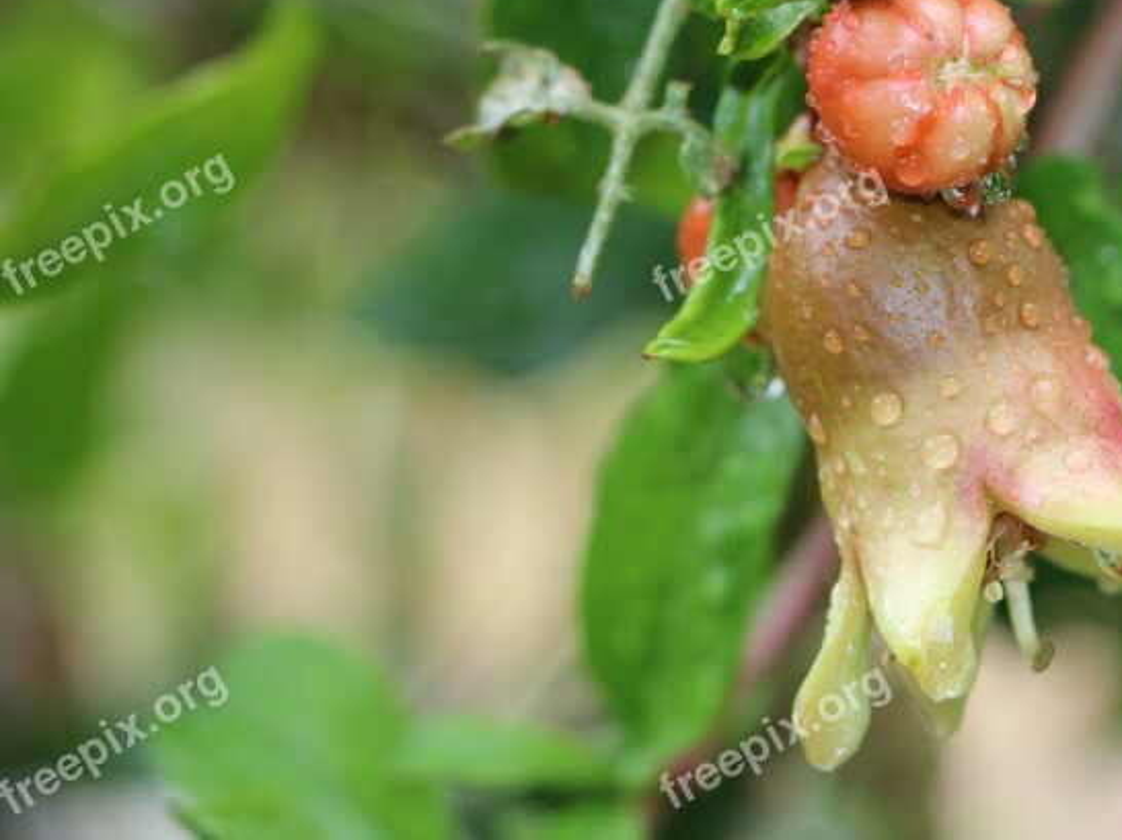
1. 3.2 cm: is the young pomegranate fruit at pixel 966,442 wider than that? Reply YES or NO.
NO
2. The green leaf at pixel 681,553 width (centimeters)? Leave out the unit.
1.6
